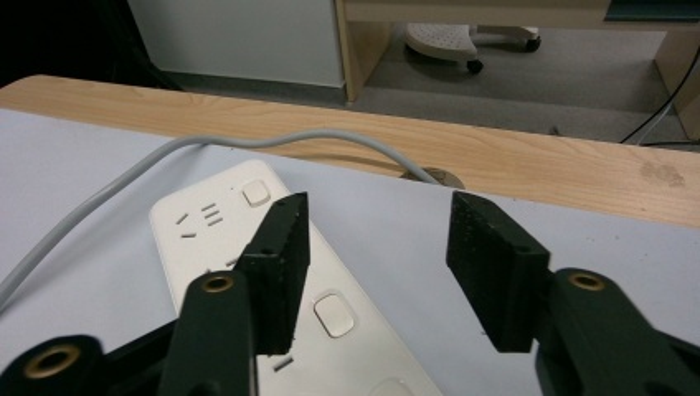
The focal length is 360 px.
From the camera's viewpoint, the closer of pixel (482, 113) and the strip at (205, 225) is the strip at (205, 225).
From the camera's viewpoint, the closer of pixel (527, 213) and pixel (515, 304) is pixel (515, 304).
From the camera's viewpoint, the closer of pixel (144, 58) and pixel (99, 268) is pixel (99, 268).
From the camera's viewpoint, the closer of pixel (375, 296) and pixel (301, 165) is pixel (375, 296).
